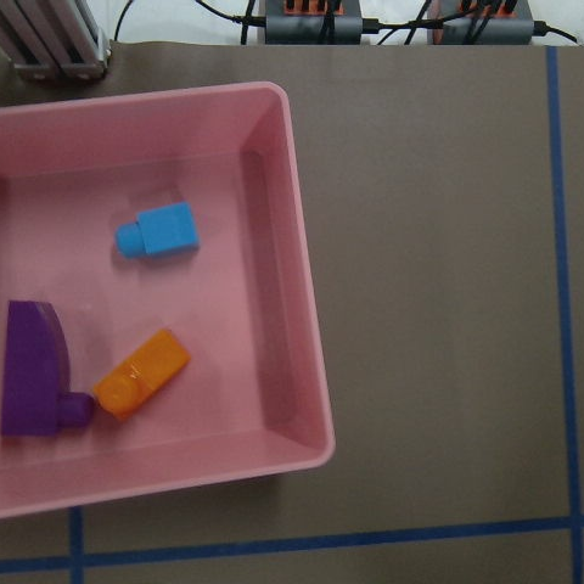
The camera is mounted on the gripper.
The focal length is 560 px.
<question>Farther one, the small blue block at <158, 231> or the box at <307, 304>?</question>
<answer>small blue block</answer>
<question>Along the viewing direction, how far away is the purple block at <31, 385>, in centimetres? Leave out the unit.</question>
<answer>39.5</answer>
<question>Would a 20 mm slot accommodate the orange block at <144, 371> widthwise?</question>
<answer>Nope.</answer>
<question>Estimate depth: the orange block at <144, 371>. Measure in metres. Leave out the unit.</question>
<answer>0.397</answer>
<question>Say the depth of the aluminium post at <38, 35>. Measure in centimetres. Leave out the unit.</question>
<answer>38.3</answer>
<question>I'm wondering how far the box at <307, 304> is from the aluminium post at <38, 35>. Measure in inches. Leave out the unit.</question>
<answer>10.3</answer>
